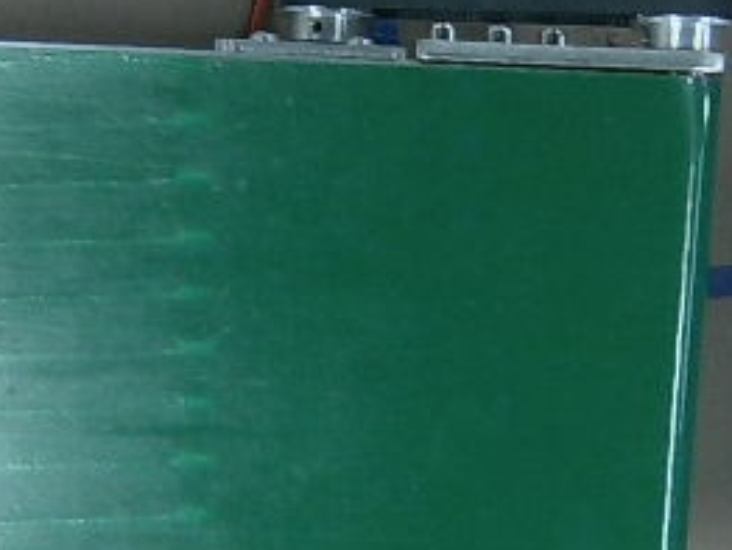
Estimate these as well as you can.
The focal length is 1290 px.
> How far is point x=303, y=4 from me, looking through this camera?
Point x=303, y=4 appears at a camera distance of 0.365 meters.
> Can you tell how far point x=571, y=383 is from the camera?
Point x=571, y=383 is at a depth of 0.343 meters.
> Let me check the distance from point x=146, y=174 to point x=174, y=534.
The 3D distance between point x=146, y=174 and point x=174, y=534 comes to 0.097 meters.
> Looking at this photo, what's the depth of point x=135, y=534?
Relative to the camera, point x=135, y=534 sits at a depth of 0.352 meters.
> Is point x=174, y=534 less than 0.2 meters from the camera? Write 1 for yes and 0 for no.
0
